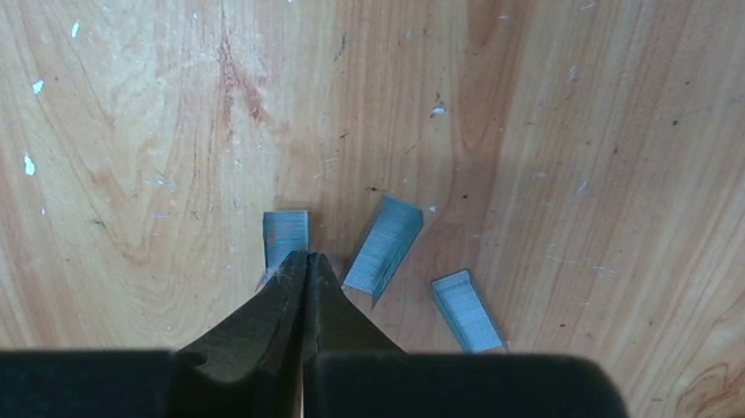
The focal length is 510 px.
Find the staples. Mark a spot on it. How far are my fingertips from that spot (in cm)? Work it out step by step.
Where the fingertips would meet: at (307, 264), depth: about 14.9 cm
Staples: at (285, 235), depth: about 15.0 cm
Forward = object depth - fingertip depth = 15.0 - 14.9 = 0.1 cm
Right of the fingertips: about -0.7 cm
Down from the fingertips: about -0.8 cm
Distance = sqrt(forward^2 + right^2 + down^2) = sqrt(0.1^2 + (-0.7)^2 + (-0.8)^2) = 1.1 cm
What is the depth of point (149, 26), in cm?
12.7
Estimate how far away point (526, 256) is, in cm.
15.1
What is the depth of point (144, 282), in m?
0.169
